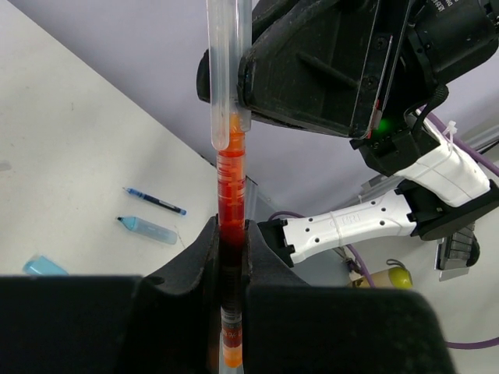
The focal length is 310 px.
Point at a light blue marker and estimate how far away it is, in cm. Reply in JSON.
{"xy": [139, 226], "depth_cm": 47.5}
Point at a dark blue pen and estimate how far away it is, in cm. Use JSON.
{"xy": [144, 196], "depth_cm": 51.9}
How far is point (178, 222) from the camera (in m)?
0.555
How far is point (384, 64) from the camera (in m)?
0.141
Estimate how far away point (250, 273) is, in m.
0.082
